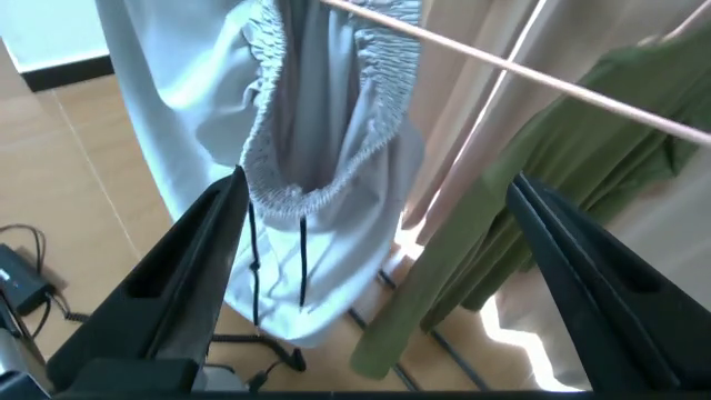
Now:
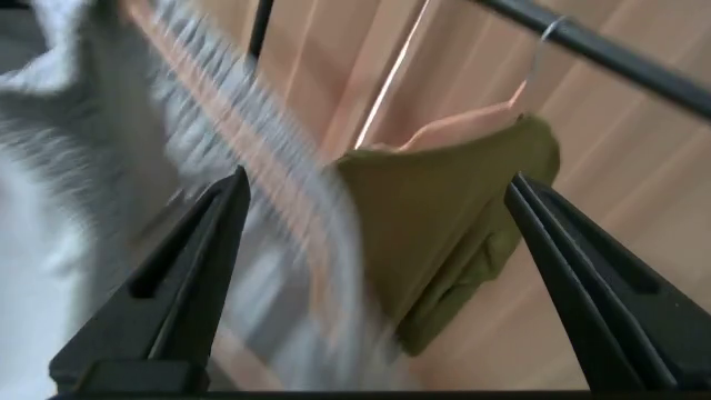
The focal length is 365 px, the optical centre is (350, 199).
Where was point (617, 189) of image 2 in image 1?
out of view
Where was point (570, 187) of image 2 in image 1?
out of view
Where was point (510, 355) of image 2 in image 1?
[701, 298]
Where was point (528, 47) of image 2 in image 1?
out of view
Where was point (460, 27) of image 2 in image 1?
out of view
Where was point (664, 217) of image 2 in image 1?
out of view
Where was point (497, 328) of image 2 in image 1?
[686, 265]
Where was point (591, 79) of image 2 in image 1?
out of view
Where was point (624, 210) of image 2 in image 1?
out of view
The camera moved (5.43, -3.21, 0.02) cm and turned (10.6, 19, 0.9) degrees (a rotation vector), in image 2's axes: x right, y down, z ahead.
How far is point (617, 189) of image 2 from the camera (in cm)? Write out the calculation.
Match in image 1: out of view, so can't triangulate
Depth by eye ≈ 54.1 cm
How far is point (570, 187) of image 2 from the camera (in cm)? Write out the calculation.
Match in image 1: out of view, so can't triangulate
Depth by eye ≈ 57.3 cm
